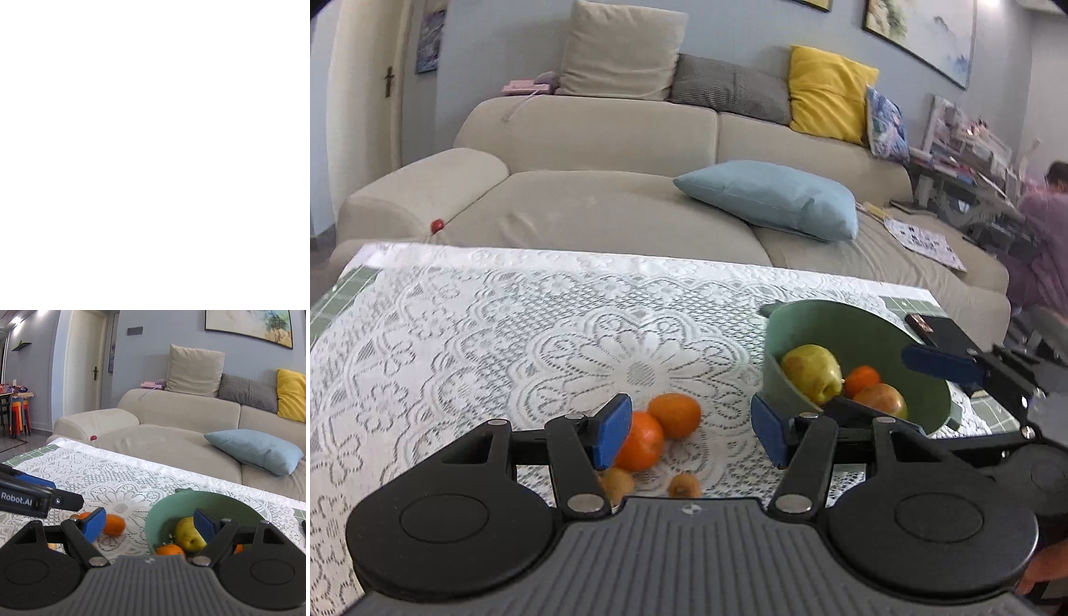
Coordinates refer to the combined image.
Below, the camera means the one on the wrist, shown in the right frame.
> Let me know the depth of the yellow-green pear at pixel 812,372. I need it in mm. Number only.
307
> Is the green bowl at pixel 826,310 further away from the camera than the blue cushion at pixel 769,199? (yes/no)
No.
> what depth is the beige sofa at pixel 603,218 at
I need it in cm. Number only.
68.9
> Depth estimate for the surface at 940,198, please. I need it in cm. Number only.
138.8
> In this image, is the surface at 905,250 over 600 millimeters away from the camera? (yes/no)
Yes.
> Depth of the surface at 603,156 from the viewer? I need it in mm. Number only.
1114
